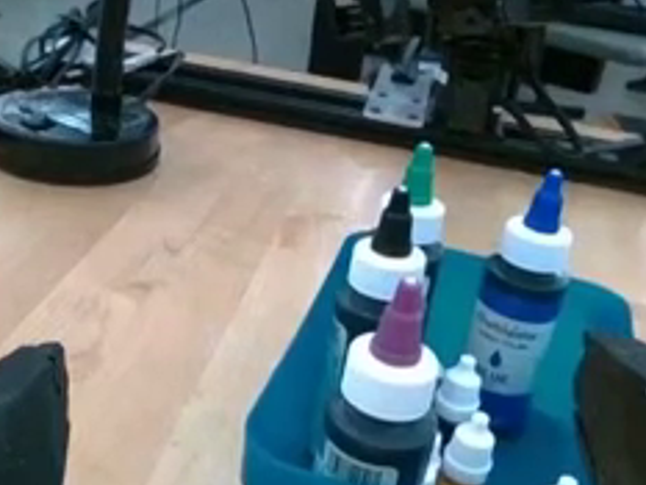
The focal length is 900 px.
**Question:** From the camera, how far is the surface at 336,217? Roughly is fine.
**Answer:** Somewhere near 62 centimeters.

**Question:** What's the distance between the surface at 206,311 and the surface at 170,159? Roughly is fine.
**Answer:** approx 22 centimeters

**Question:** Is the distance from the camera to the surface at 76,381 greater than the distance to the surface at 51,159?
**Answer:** No

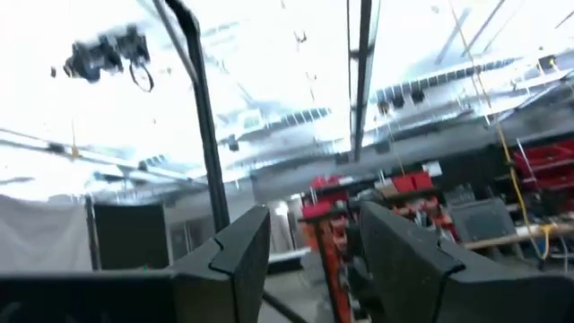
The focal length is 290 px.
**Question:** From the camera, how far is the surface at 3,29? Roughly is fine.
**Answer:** Somewhere near 226 centimeters.

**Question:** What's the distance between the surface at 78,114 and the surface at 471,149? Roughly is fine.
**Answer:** approx 532 centimeters

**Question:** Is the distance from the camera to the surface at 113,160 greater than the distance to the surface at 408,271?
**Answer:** Yes

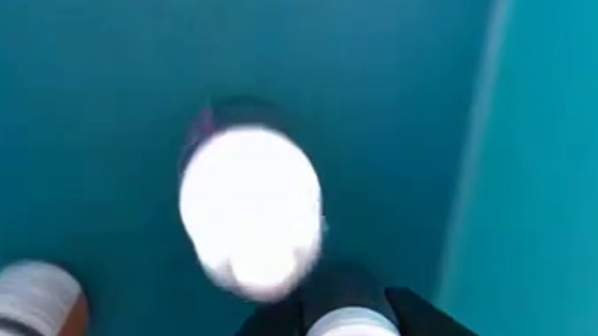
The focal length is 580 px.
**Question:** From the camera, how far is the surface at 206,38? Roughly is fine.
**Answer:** Somewhere near 9 centimeters.

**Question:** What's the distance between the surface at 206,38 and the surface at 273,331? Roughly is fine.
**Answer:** approx 5 centimeters

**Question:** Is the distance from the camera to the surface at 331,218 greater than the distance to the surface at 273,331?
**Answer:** Yes

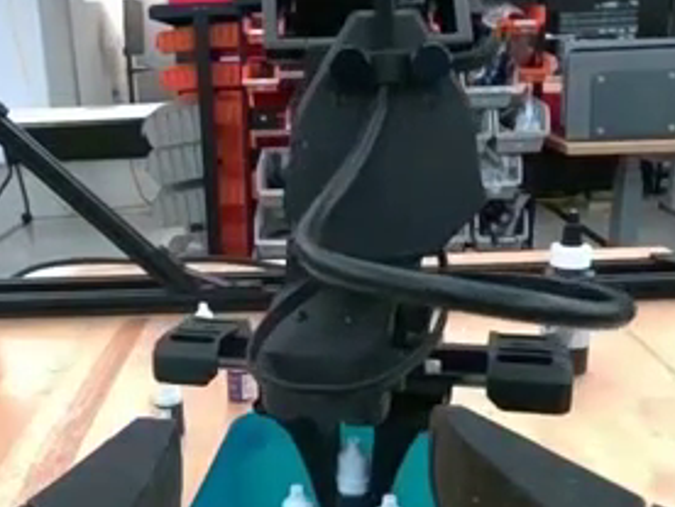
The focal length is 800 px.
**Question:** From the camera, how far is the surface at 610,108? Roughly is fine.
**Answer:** Somewhere near 262 centimeters.

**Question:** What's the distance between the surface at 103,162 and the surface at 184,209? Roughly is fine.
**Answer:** approx 117 centimeters

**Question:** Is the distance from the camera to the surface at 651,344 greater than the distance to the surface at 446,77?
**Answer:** Yes

